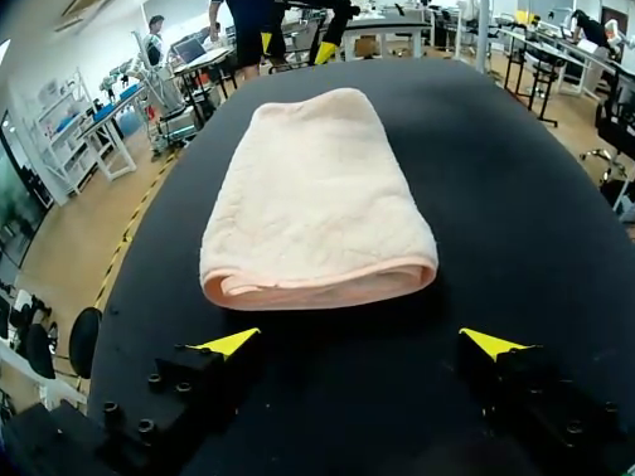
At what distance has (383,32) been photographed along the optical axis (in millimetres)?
1247

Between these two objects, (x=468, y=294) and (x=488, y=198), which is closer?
(x=468, y=294)

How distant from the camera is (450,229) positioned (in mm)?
231

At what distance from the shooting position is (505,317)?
0.167 m

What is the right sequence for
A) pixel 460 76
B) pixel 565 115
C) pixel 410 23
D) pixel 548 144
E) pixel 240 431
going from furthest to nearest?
pixel 565 115, pixel 410 23, pixel 460 76, pixel 548 144, pixel 240 431

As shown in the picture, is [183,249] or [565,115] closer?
[183,249]

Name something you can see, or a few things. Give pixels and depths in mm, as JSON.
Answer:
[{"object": "towel", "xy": [321, 199], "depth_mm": 234}]

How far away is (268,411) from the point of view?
0.164 m

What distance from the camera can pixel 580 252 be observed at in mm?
176

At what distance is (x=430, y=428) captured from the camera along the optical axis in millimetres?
133

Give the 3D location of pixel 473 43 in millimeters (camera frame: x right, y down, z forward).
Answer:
(1711, -2292, 2089)

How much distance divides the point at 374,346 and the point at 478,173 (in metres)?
0.236

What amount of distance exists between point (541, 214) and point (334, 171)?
9.20 inches

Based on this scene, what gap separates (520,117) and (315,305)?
47.2cm

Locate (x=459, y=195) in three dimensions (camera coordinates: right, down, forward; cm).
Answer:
(15.1, -4.5, 25.5)

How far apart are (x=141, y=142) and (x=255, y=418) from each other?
3657 mm

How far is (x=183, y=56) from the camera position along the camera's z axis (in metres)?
1.590

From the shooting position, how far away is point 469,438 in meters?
0.120
